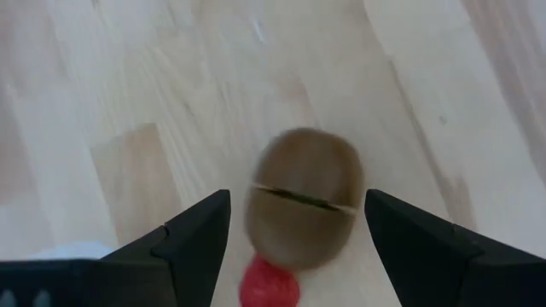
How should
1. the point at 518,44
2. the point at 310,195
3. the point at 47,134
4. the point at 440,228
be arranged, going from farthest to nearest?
the point at 47,134 → the point at 518,44 → the point at 310,195 → the point at 440,228

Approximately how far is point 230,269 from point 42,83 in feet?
0.569

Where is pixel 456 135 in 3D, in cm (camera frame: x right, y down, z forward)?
(9.4, -1.1, 14.1)

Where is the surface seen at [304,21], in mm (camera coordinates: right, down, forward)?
(16, -76, 156)

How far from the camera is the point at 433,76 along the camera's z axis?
144 mm

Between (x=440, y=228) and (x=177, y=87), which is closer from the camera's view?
(x=440, y=228)

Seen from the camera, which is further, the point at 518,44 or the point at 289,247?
the point at 518,44

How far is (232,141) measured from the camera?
0.526 ft

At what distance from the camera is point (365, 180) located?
0.148 metres

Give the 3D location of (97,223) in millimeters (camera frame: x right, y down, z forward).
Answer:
(-112, 42, 172)

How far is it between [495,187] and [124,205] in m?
0.207

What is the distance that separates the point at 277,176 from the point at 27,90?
189mm

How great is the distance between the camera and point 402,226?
0.265 ft

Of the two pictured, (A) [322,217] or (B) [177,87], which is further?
(B) [177,87]

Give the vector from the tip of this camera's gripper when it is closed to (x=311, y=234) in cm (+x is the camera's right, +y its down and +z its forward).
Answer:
(0.5, 1.2, 0.1)

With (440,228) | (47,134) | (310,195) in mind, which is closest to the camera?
(440,228)

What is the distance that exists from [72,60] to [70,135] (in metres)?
0.049

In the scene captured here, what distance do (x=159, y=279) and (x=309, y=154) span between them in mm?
75

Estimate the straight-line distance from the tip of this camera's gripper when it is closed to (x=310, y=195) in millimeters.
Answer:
5

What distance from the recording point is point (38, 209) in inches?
7.07

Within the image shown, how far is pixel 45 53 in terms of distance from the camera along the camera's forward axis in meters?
0.182

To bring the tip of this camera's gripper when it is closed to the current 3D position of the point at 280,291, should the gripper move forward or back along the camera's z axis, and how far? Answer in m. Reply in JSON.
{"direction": "forward", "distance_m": 0.018}

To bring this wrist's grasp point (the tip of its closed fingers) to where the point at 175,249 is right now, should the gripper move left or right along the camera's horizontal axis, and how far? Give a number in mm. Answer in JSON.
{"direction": "left", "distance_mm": 33}

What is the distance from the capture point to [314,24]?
0.507 feet

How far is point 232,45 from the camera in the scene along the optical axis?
0.531ft

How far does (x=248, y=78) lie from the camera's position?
0.160 meters

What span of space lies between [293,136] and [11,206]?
0.654ft
